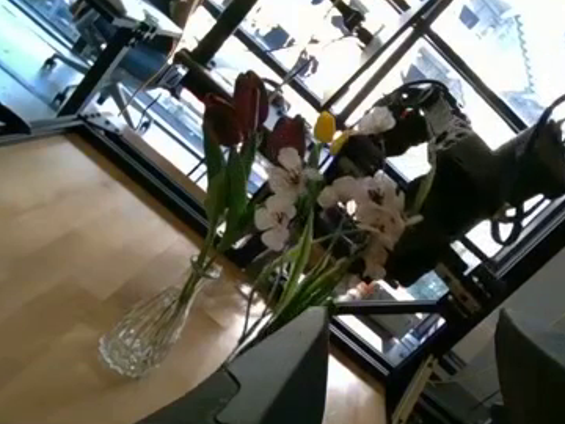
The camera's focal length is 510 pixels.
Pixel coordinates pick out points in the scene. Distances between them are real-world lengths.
What's the spatial distance between point column 253, row 299 and point column 120, row 346? Roughly is fine.

32 cm

How far away from the viewer does point column 557, row 149 sit? Roughly is fine.

41 cm

Camera-to-point column 499, row 84 range? Roughly is fine.

340 cm

distance camera point column 363, row 151
Roughly is fine.

41 cm

From the camera, how far is point column 550, row 316? Roughly is fine.

346 cm

Say the depth of point column 253, row 299. Roughly is fine.

87 cm

